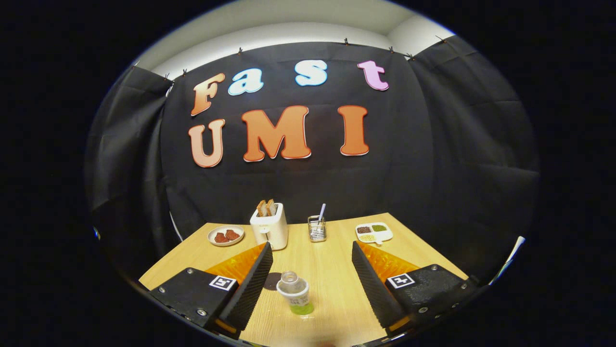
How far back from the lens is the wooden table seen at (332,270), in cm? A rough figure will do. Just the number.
41
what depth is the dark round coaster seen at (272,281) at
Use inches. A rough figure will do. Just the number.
14
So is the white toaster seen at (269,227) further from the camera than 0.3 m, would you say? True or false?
True.
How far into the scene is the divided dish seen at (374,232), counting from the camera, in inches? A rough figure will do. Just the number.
23
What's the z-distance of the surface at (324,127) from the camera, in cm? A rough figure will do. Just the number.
74
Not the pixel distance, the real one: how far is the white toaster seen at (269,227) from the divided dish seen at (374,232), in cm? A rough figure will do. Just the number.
41
